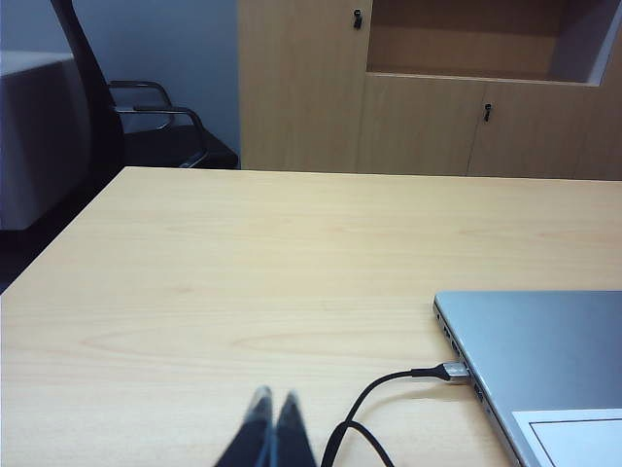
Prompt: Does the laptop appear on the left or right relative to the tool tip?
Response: Right.

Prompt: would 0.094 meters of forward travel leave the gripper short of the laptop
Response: Yes.

